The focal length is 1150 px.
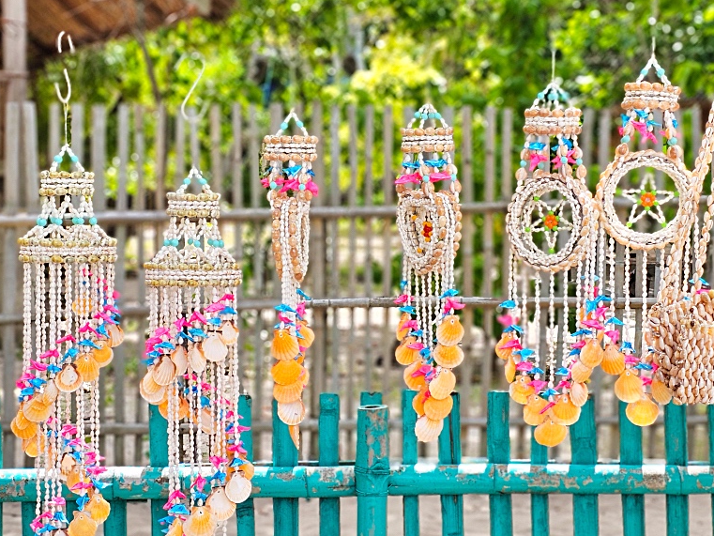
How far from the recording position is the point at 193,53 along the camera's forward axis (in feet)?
43.6

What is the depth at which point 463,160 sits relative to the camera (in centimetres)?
593

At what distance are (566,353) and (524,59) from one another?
6775mm

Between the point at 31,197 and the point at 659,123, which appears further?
the point at 31,197

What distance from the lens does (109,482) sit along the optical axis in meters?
2.95

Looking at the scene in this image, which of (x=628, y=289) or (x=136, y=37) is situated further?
(x=136, y=37)

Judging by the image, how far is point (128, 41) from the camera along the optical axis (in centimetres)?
1267

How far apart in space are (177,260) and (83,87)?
10.9 meters

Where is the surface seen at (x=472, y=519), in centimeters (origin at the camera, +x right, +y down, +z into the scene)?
(60, 130, 604)

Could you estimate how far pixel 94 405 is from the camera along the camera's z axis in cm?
271

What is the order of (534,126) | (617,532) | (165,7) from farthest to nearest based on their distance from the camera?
1. (165,7)
2. (617,532)
3. (534,126)

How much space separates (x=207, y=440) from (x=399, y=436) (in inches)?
138

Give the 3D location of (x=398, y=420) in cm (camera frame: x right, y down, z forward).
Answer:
(24, 89, 683)

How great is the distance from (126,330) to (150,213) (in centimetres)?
439

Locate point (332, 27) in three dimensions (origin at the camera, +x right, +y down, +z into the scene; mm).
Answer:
(-262, -2575, 12318)

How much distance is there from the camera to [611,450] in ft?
23.9

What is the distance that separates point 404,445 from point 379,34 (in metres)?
12.2

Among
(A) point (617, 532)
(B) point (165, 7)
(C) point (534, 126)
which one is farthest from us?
(B) point (165, 7)

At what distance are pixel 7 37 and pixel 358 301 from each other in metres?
5.35

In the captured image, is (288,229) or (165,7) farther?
(165,7)

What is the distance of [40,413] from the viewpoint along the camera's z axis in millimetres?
2636

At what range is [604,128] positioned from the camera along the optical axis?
596 cm

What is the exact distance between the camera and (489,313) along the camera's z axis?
251 inches
